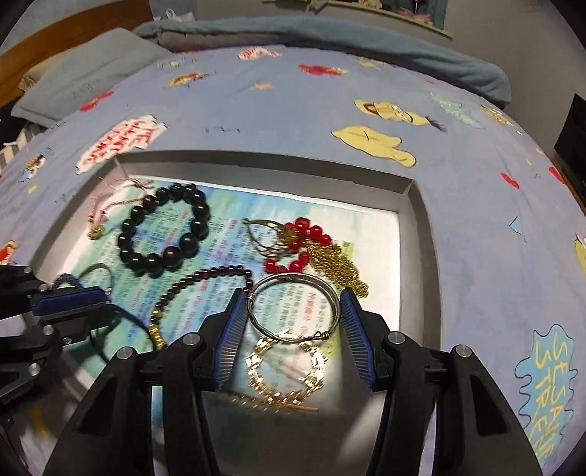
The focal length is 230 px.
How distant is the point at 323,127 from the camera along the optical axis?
0.261 metres

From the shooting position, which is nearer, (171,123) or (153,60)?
(171,123)

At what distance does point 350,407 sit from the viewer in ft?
0.306

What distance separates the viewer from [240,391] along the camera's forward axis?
0.100 metres

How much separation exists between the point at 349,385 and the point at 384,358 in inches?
1.89

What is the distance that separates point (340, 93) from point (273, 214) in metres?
0.314

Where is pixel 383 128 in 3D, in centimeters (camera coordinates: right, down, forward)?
(12.1, -14.7, 27.1)

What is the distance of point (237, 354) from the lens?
0.112m

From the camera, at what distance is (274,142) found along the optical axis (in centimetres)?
23.7

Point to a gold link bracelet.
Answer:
(287, 372)

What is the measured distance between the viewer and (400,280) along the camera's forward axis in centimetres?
13.5

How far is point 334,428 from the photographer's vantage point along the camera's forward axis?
0.087 m

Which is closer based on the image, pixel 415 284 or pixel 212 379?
pixel 212 379

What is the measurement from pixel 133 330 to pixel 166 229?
82 mm

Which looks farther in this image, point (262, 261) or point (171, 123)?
point (171, 123)

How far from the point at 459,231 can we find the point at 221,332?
19.2 centimetres

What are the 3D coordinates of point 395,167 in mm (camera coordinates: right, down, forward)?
(103, -70, 211)

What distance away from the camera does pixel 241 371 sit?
106 millimetres

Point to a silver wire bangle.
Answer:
(294, 307)

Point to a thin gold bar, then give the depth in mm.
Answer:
[264, 402], 96 mm
